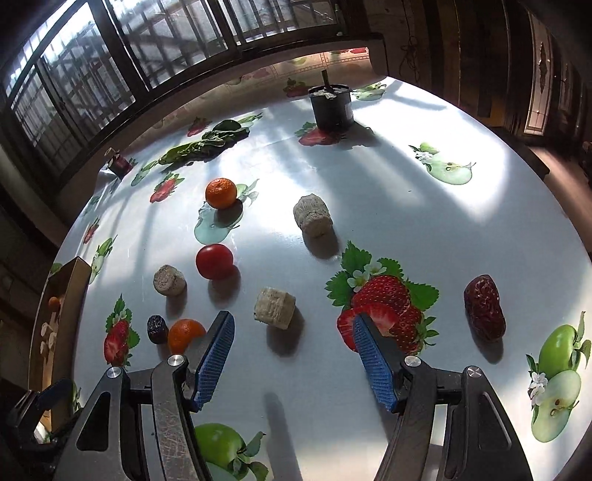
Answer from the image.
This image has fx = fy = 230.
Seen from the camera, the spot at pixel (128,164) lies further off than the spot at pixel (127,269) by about 11 inches.
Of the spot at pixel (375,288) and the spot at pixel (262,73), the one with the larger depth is the spot at pixel (262,73).
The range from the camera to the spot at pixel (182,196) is 11 inches.
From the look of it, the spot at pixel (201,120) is 19 inches from the camera.
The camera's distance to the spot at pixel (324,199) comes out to 8 inches.
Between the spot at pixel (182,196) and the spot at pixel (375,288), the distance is 11 inches.
